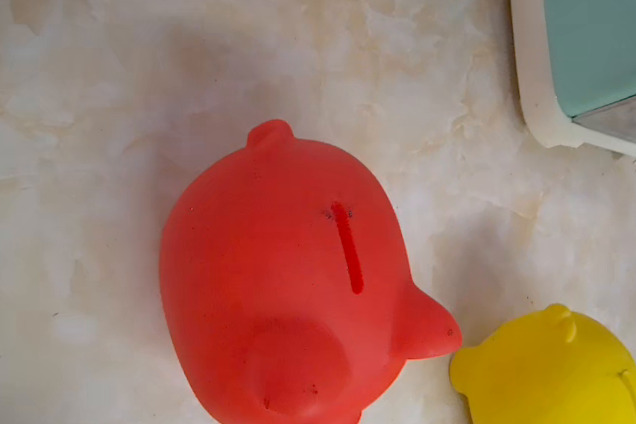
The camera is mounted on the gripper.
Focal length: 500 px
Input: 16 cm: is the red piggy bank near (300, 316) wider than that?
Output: no
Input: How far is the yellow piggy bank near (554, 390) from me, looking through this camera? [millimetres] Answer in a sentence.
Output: The camera is separated from the yellow piggy bank near (554, 390) by 272 mm.
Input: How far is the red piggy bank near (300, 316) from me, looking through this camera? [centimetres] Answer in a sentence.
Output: Along the camera's viewing axis, the red piggy bank near (300, 316) is 16.8 cm out.
